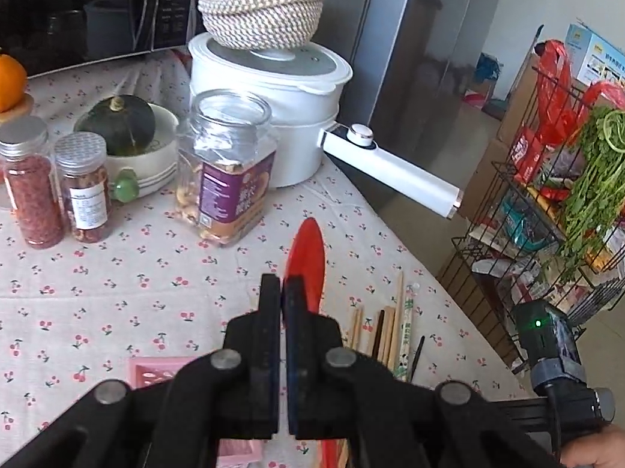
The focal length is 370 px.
Q: Tell me how wide the nut jar near <226, 139> is.
A) 106 mm
B) 183 mm
A: A
Q: Give me the depth of the nut jar near <226, 139>.
A) 365 mm
B) 783 mm
C) 535 mm
A: A
Q: the depth at the pink basket near <236, 456>?
A) 172 mm
B) 1810 mm
C) 377 mm
D) 826 mm
A: A
Q: Distance, the pink basket near <236, 456> to the nut jar near <226, 139>?
A) 144 mm
B) 559 mm
C) 283 mm
A: C
Q: How long is the nut jar near <226, 139>?
A) 126 mm
B) 177 mm
A: B
